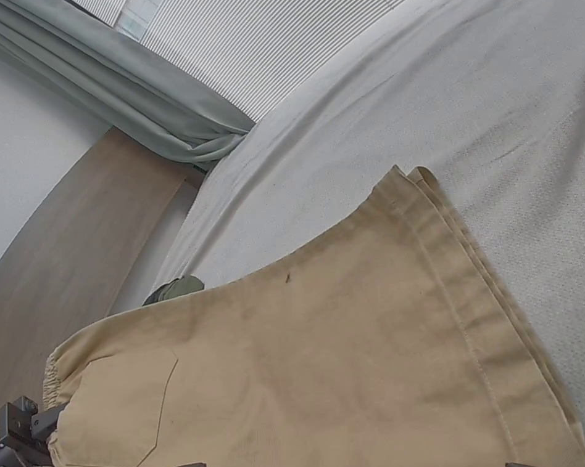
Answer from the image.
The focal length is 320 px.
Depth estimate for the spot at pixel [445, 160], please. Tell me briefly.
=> Somewhere near 9.0 inches.
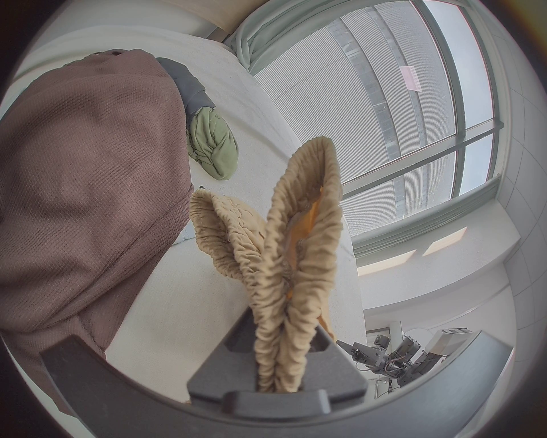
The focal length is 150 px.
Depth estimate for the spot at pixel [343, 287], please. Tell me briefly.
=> Somewhere near 24.2 inches.
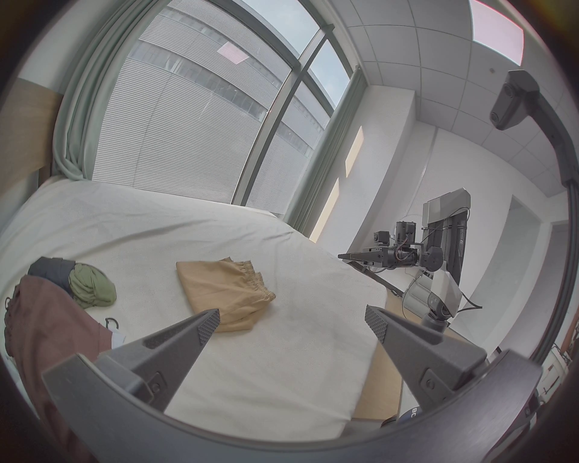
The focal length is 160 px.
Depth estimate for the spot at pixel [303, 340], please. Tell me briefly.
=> Somewhere near 15.3 inches.
